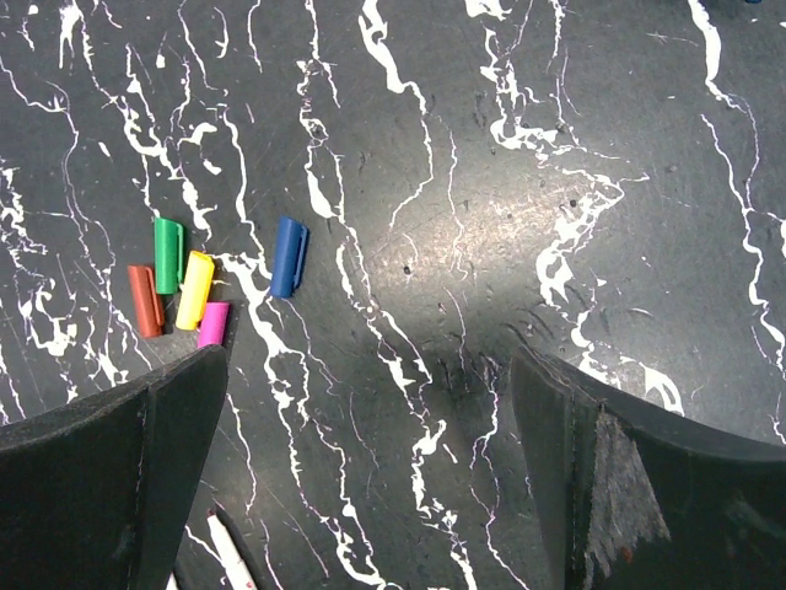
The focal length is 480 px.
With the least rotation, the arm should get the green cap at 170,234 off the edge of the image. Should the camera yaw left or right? right
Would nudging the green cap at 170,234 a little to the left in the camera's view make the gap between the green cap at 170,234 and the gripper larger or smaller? larger
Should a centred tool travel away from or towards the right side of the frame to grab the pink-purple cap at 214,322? away from
